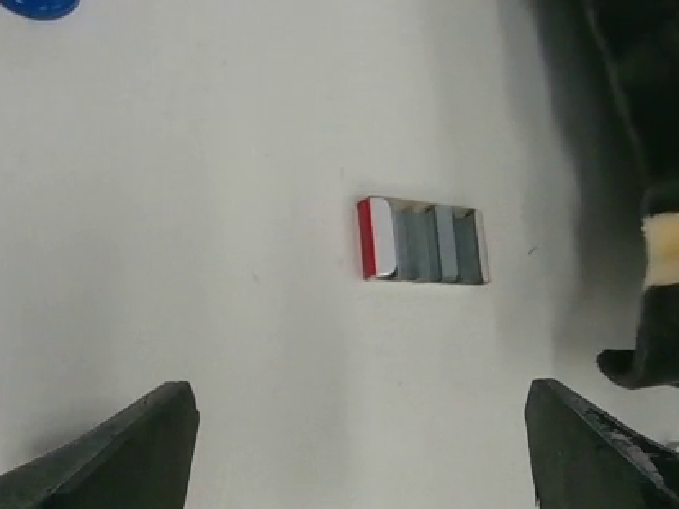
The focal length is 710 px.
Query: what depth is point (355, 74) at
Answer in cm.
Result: 36.4 centimetres
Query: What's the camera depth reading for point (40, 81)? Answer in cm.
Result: 28.6 centimetres
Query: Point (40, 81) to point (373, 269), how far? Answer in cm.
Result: 15.8 centimetres
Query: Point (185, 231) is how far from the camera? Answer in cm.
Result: 29.7 centimetres
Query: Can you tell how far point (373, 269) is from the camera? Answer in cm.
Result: 32.7 centimetres
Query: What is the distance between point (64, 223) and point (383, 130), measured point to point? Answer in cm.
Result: 16.3 centimetres
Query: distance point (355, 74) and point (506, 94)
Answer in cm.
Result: 10.1 centimetres
